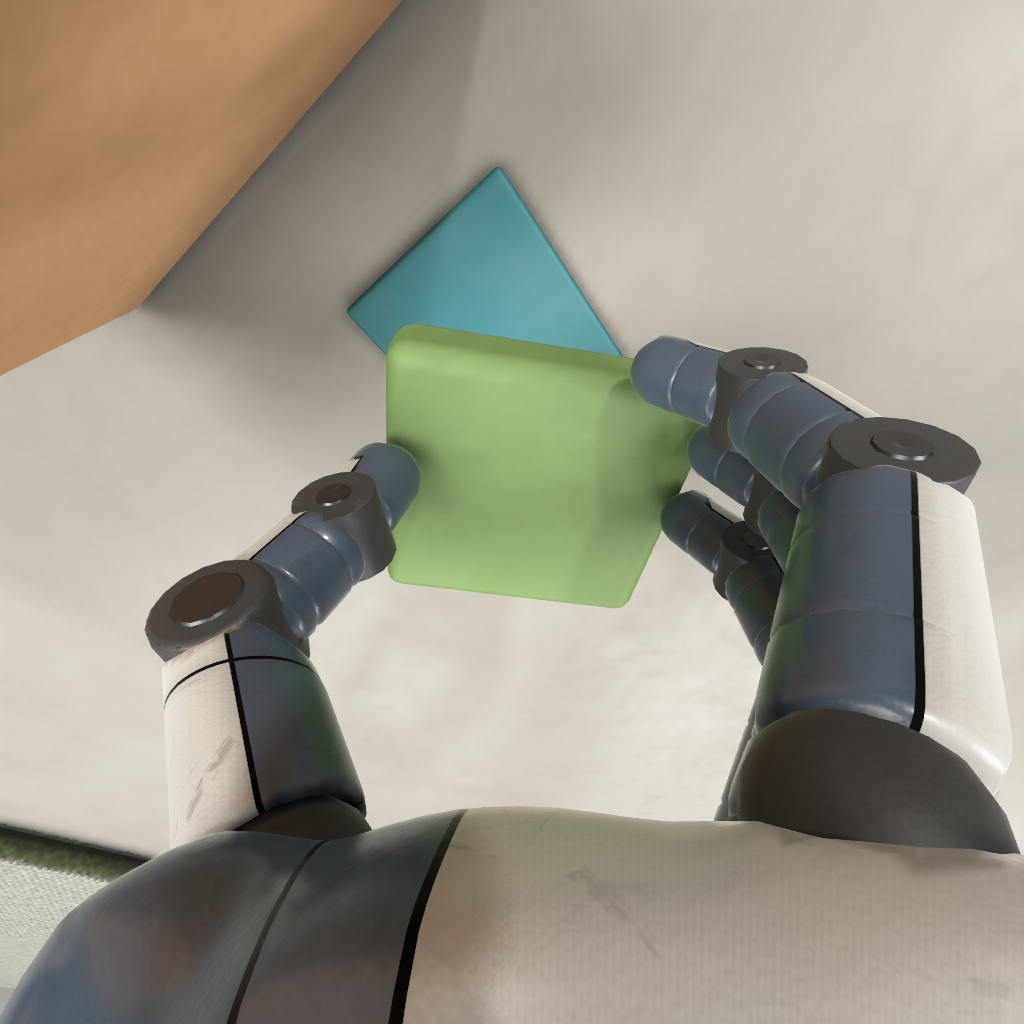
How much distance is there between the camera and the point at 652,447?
0.451 ft

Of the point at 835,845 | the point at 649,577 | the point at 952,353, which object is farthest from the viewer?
the point at 649,577

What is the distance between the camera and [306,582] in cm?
9.8

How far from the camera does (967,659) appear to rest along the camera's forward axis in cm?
4.4

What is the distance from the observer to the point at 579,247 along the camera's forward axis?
0.685 ft

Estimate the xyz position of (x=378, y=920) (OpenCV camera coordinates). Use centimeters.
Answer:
(-0.8, 2.4, 2.9)

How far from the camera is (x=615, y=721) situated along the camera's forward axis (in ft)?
1.469

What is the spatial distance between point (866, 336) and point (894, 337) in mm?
13

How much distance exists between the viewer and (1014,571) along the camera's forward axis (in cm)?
31.9

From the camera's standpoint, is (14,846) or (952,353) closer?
(952,353)

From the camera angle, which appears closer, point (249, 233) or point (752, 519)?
point (752, 519)

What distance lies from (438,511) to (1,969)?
5.978ft

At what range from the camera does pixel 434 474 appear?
145 millimetres

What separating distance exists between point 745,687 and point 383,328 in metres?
0.386

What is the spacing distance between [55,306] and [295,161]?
0.101 meters

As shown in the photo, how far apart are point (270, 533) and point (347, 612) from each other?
275 millimetres

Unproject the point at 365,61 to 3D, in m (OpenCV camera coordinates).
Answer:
(-0.052, -0.158, 0.174)

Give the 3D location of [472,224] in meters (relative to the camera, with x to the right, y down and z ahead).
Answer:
(-0.016, -0.116, 0.200)

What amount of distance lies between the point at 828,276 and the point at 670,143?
0.294 feet

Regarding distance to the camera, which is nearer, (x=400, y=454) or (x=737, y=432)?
(x=737, y=432)

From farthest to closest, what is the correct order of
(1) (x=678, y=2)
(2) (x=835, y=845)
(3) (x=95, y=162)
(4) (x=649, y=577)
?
(4) (x=649, y=577), (1) (x=678, y=2), (3) (x=95, y=162), (2) (x=835, y=845)

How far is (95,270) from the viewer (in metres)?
0.150

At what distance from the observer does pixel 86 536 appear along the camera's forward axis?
32.1 cm
